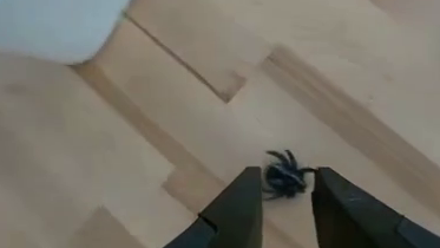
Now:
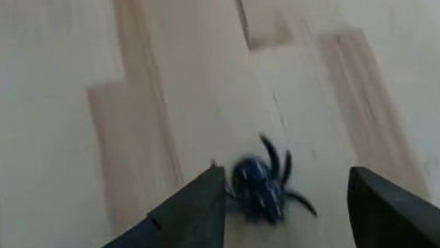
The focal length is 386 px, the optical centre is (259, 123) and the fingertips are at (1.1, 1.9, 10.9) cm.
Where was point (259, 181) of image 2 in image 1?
[282, 174]
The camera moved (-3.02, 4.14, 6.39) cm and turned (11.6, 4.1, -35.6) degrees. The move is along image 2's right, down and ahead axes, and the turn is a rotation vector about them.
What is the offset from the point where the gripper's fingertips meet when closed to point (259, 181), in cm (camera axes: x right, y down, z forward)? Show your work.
Same point in image 1: (282, 174)
Lens distortion: small
With the camera's turn undone = (282, 174) rotated by (-11.6, -4.1, 35.6) degrees = (196, 247)
Disparity in y = 247 - 181 = 66 px
Pixels from centre = 247 - 123 = 124 px
Depth = (focal length * move down - pixels from centre * move ahead) / disparity = (386 * 4.14 - 124 * 6.39) / 66 = (1598.04 - 792.36) / 66 = 805.68 / 66 = 12.2 cm
Right of the camera = (x - centre x) * depth / focal length = (259 - 259) * 12.2 / 386 = 0.0 cm
Down from the camera = (y - centre y) * depth / focal length = (181 - 123) * 12.2 / 386 = 1.8 cm
From the fingertips = (right, down, depth) - fingertips = (0.0, 1.8, 12.2) - (1.1, 1.9, 10.9) = (-1.1, -0.1, 1.3) cm
Between the fingers? maybe
